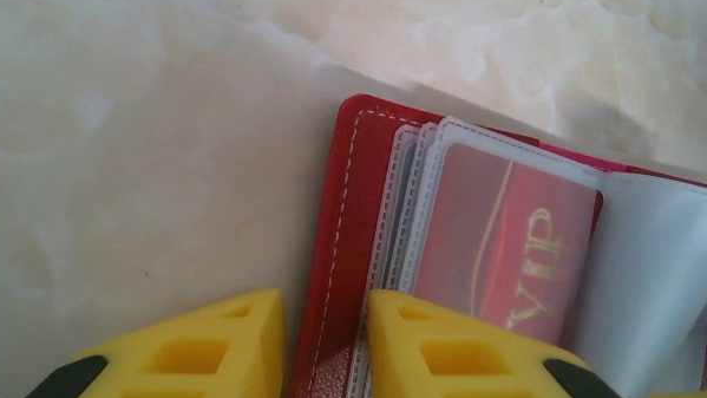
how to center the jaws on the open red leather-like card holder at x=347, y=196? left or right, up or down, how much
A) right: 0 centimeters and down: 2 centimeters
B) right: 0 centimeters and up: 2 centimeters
B
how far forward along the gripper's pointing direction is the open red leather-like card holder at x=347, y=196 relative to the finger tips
1 centimeter
